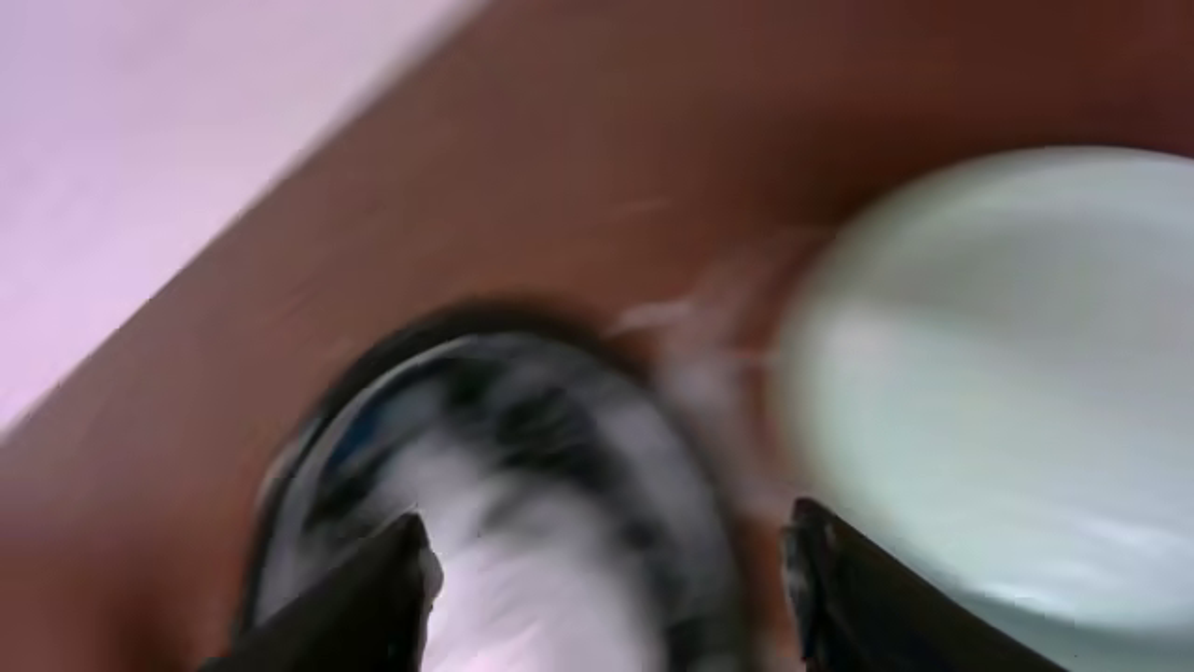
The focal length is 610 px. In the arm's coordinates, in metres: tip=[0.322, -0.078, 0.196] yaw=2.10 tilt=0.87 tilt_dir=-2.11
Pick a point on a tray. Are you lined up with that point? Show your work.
Tray: pixel (374, 448)
Spot straight below the gripper: (820, 537)
Offset right in the image ≈ -0.281 m
Offset up in the image ≈ 0.051 m
Image right, in the arm's axes = (cos(yaw), sin(yaw)) = (cos(2.10), sin(2.10)) = (-0.505, 0.863)
Image up, in the arm's axes = (-sin(yaw), cos(yaw)) = (-0.863, -0.505)
Move = offset right × image right + offset up × image up = -0.281 × (-0.505, 0.863) + 0.051 × (-0.863, -0.505) = (0.098, -0.268) m
Target = tip + move = (0.322, -0.078) + (0.098, -0.268) = (0.420, -0.346) m
Length of the move = √(0.098² + (-0.268)²) = 0.285 m
Lined up (within 0.02 m)? 0.285 ≥ 0.02, so no
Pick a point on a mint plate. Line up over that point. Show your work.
Mint plate: pixel (1010, 355)
Spot straight below the gripper: (820, 537)
Offset right in the image ≈ 0.083 m
Offset up in the image ≈ 0.072 m
Image right, in the arm's axes = (cos(yaw), sin(yaw)) = (cos(2.10), sin(2.10)) = (-0.505, 0.863)
Image up, in the arm's axes = (-sin(yaw), cos(yaw)) = (-0.863, -0.505)
Move = offset right × image right + offset up × image up = 0.083 × (-0.505, 0.863) + 0.072 × (-0.863, -0.505) = (-0.104, 0.035) m
Target = tip + move = (0.322, -0.078) + (-0.104, 0.035) = (0.218, -0.043) m
Length of the move = √((-0.104)² + 0.035²) = 0.110 m
Lined up before the move (within 0.02 m)? 0.110 ≥ 0.02, so no
